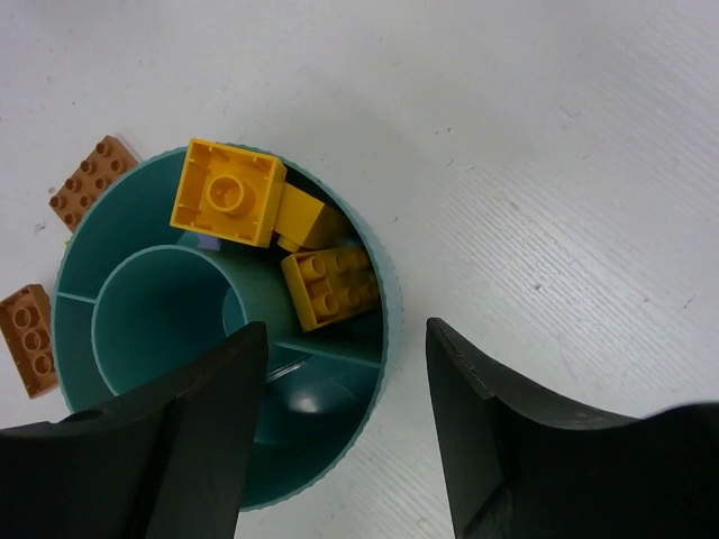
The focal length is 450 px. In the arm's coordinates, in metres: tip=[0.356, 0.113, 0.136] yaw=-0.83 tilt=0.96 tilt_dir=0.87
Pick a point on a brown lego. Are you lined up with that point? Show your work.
Brown lego: at (110, 160)
Spot straight below the gripper: (380, 321)
Error right in the picture ~ -0.179 m
Error up in the picture ~ 0.105 m
Picture right, in the arm's axes = (cos(yaw), sin(yaw)) = (cos(-0.83), sin(-0.83)) = (0.675, -0.738)
Picture up, in the arm's axes = (-sin(yaw), cos(yaw)) = (0.738, 0.675)
Move = error right * picture right + error up * picture up = -0.179 * (0.675, -0.738) + 0.105 * (0.738, 0.675) = (-0.043, 0.203) m
Goal = tip + move = (0.356, 0.113) + (-0.043, 0.203) = (0.313, 0.316) m
Distance to move = sqrt((-0.043)**2 + 0.203**2) = 0.208 m
Lined up (within 0.02 m)? 0.208 >= 0.02, so no
